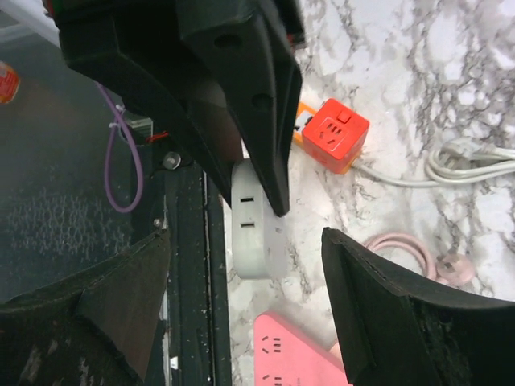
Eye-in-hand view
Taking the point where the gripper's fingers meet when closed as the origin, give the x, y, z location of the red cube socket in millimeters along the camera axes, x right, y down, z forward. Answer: (93, -90, 217)
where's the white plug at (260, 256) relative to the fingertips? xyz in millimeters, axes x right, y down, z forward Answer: (6, 9, -2)
